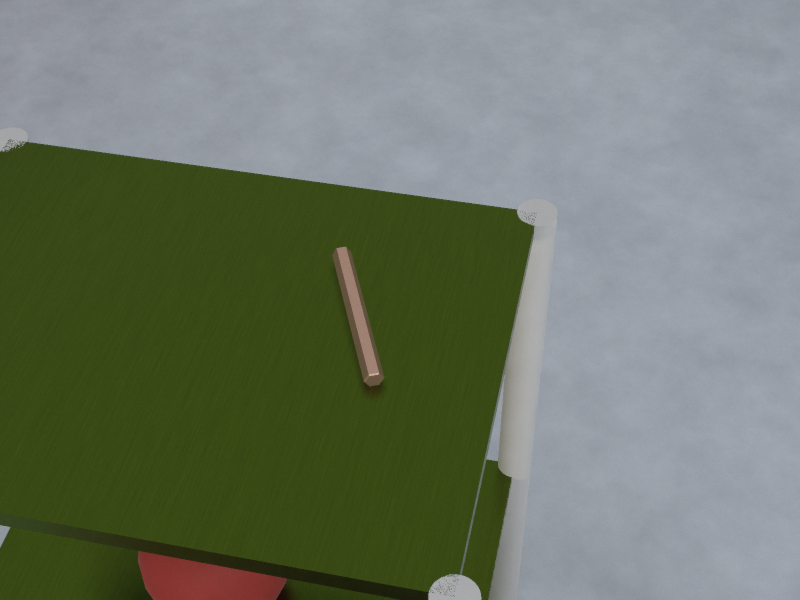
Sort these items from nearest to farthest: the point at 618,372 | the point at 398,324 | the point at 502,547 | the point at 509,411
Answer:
the point at 398,324
the point at 509,411
the point at 502,547
the point at 618,372

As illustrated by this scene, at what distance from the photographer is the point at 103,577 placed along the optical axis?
75.1 cm

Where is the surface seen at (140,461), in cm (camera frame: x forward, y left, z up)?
(55.0, 10.9, -6.8)

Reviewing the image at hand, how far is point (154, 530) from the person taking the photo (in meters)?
0.53

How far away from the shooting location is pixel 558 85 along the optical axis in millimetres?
1435

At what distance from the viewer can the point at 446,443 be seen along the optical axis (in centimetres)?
55.5

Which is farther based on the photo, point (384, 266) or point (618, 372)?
point (618, 372)

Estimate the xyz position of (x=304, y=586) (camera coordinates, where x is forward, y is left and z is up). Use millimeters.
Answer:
(746, 54, -163)

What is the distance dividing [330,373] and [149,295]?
10.0 cm

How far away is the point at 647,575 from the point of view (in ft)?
3.28

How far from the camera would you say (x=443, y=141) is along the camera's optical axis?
136.9 cm

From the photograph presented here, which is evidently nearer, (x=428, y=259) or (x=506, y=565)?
(x=428, y=259)

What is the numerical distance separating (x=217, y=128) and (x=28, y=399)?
844mm

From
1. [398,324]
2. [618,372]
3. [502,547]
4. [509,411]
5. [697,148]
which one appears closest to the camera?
[398,324]

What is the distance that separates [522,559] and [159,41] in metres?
0.79

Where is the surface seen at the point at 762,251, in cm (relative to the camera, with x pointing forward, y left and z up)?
(124.9, -34.6, 4.6)

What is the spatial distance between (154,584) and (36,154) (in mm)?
235

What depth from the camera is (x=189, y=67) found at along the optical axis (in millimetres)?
1463

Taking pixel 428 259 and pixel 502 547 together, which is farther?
pixel 502 547

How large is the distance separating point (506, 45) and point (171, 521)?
41.49 inches

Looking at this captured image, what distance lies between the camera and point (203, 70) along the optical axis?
4.786ft

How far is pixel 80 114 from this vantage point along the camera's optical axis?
140.5 cm

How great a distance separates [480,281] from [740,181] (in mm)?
770
